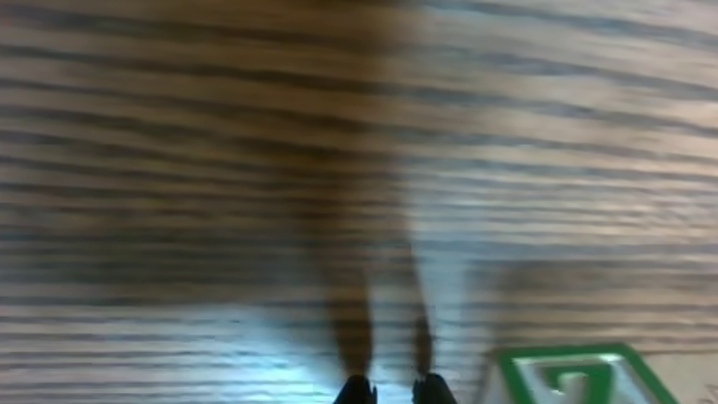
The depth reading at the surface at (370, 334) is 92 mm.
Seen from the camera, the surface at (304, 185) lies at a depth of 78 mm.
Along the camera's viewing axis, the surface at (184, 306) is 87 mm out.
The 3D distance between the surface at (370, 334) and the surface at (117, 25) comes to 63 mm.
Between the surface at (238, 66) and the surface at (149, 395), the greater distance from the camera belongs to the surface at (149, 395).
